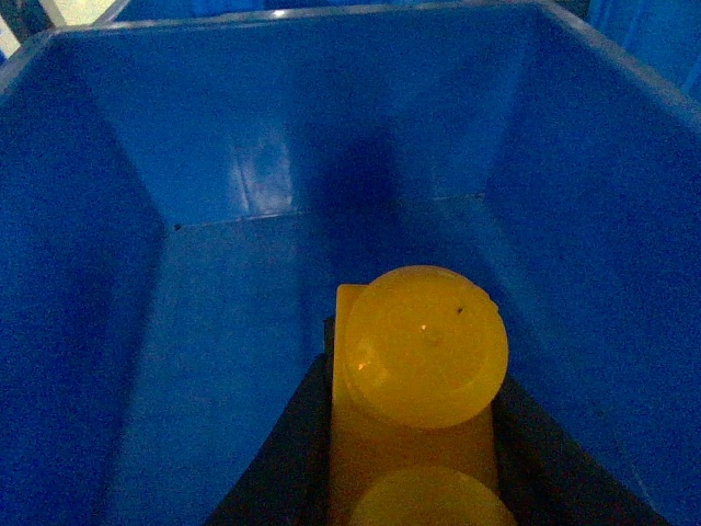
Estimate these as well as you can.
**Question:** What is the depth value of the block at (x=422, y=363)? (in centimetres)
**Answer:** Approximately 7.0 centimetres.

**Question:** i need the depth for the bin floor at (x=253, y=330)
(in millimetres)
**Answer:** Approximately 336 millimetres.

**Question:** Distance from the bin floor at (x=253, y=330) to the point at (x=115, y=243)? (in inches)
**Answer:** Approximately 4.7 inches.

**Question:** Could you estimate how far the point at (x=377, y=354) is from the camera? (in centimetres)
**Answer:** Approximately 7.2 centimetres.

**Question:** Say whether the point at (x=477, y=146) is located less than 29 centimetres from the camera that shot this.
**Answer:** Nope.

